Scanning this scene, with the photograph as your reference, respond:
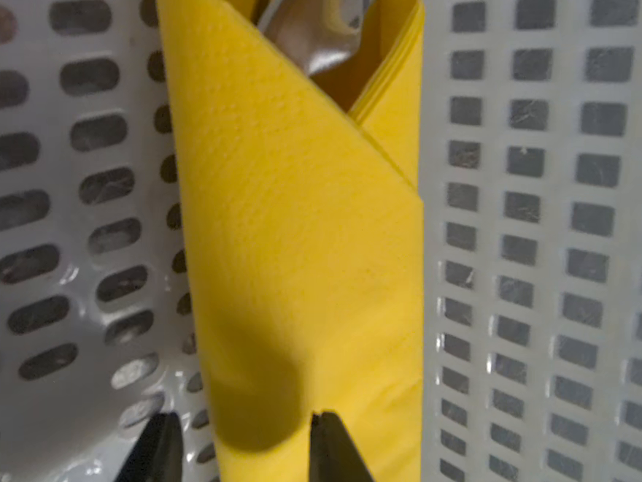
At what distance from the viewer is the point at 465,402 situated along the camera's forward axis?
0.162 m

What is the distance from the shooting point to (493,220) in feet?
0.443

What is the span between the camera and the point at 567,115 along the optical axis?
0.117 meters

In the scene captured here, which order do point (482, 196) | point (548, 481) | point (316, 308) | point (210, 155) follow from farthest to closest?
point (548, 481) → point (482, 196) → point (316, 308) → point (210, 155)

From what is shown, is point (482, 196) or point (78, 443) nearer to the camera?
point (78, 443)

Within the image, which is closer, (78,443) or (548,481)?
(78,443)

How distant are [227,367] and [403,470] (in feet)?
0.221

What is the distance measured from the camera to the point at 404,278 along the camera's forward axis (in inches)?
4.67

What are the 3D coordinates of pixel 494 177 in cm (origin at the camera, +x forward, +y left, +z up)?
(13.1, -4.2, 1.6)

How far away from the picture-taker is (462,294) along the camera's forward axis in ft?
0.487

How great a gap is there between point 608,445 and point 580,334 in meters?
0.028

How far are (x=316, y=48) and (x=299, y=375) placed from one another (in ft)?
0.200

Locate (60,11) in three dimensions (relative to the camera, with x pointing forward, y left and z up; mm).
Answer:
(77, 46, 38)

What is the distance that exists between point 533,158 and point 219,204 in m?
0.079

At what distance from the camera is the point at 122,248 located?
9.9 cm

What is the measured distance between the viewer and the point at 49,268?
90 millimetres

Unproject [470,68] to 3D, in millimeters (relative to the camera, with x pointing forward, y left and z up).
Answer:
(124, -36, 41)

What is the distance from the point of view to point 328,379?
0.364 feet

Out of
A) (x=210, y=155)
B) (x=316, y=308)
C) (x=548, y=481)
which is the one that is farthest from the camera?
(x=548, y=481)

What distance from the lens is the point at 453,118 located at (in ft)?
0.430

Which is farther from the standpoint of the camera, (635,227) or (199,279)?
(635,227)

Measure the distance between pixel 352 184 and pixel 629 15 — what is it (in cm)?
6.4

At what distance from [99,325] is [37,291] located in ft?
0.050
